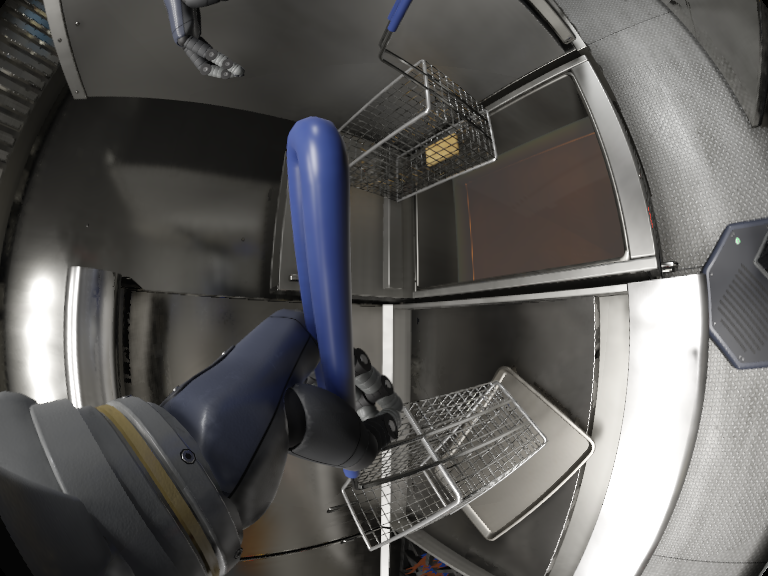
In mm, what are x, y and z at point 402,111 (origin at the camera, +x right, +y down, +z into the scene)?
(47, -449, 632)

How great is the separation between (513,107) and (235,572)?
143.4cm

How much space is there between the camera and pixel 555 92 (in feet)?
1.44

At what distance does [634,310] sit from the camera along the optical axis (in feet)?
1.06

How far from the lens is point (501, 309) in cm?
57.9

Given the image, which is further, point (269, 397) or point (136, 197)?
point (136, 197)

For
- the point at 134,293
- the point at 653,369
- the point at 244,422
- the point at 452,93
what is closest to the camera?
the point at 244,422

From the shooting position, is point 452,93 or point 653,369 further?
point 452,93

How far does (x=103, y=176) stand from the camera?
1.695ft

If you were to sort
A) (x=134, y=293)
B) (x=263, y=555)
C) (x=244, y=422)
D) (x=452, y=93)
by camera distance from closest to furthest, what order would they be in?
(x=244, y=422)
(x=452, y=93)
(x=134, y=293)
(x=263, y=555)

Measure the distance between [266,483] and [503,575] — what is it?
2.709ft

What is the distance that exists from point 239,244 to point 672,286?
99.3 cm

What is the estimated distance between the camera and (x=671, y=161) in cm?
72.8

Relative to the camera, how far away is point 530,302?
1.705 feet

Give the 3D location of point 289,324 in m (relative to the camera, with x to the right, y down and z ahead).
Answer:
(-0.041, 0.016, 0.118)

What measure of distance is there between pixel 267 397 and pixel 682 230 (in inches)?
58.50

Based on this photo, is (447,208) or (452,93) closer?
(452,93)

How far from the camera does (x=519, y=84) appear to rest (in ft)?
1.59

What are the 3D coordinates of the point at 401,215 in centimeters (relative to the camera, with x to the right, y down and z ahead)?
(4.6, -19.1, 73.8)

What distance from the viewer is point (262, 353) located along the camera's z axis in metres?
0.09

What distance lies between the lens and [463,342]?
66.4 cm

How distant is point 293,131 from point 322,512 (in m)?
0.90

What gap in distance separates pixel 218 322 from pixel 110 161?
2.164 ft
